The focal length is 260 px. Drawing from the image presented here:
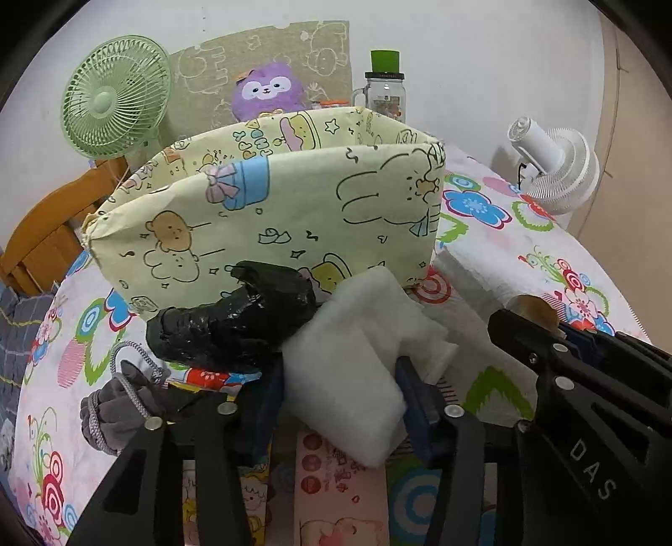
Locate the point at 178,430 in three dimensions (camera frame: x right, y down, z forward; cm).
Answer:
(-5.4, 4.6, 6.5)

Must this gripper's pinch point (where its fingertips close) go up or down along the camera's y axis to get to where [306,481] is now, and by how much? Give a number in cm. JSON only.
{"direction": "down", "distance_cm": 4.8}

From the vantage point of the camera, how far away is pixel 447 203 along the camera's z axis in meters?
0.252

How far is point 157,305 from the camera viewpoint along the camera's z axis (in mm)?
127

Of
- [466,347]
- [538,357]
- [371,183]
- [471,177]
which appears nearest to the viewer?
[538,357]

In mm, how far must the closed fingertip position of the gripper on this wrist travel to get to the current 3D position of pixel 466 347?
78

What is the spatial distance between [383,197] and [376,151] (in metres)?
0.023

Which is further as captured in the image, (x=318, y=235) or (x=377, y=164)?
(x=318, y=235)

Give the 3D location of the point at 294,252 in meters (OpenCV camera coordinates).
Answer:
(-0.022, -0.020, 0.127)

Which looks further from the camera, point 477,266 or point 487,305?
point 477,266

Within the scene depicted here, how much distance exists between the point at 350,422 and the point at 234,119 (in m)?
0.609

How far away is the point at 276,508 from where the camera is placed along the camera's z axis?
88 millimetres

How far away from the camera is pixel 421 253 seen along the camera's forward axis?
0.146 m

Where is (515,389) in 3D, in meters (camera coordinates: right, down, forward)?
(0.103, 0.056, 0.117)

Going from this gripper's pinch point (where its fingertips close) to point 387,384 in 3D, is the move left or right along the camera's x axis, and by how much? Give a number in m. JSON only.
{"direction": "right", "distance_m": 0.019}

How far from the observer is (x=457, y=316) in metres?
0.156

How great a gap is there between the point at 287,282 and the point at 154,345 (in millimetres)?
88

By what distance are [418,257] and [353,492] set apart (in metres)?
0.129

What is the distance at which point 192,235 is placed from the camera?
10.5cm

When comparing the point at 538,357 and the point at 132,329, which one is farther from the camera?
the point at 132,329

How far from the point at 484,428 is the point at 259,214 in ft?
0.391

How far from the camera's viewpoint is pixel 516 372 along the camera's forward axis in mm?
124

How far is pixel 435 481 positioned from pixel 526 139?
0.711 m

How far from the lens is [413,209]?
0.397 ft

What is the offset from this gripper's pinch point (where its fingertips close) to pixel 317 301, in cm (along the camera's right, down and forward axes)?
(-1.3, -3.0, 2.6)

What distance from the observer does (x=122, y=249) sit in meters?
0.095

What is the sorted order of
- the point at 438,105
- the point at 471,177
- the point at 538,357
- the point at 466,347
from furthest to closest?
the point at 438,105 → the point at 471,177 → the point at 466,347 → the point at 538,357
